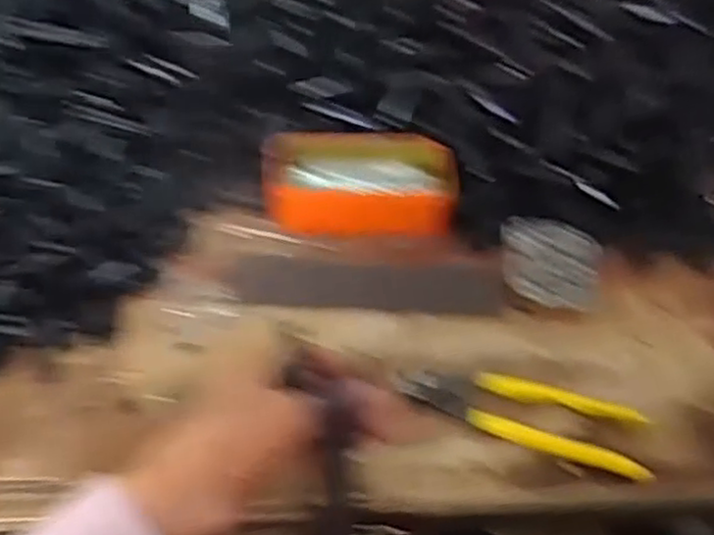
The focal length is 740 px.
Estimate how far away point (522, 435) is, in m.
0.511
